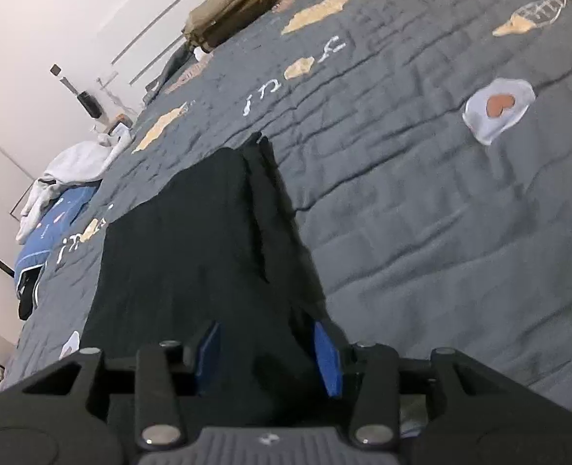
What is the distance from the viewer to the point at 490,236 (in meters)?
0.175

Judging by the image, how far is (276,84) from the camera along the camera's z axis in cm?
54.6

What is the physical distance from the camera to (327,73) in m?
0.456

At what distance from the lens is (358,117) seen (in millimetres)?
333

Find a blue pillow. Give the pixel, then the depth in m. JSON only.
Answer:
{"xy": [48, 232], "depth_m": 0.951}

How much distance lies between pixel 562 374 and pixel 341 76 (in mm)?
407

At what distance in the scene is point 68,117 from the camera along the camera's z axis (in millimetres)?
1872

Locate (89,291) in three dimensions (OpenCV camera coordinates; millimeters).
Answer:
(-295, 87, 484)

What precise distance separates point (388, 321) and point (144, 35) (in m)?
1.895

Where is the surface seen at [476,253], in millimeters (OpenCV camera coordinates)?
(102, 11, 175)

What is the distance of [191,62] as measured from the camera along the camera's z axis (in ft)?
4.828

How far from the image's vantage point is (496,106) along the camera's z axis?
0.223 m

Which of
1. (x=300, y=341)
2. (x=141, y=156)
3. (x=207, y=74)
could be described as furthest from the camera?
(x=207, y=74)

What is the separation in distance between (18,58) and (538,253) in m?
2.470

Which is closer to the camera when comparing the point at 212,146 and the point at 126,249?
the point at 126,249

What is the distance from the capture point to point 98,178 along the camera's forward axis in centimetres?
110.3

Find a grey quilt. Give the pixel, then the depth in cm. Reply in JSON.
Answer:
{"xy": [444, 208], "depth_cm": 20.6}

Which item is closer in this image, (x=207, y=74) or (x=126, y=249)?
(x=126, y=249)

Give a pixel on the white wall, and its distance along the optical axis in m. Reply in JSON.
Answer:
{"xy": [29, 2], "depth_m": 1.352}

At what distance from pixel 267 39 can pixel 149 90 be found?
1067 mm
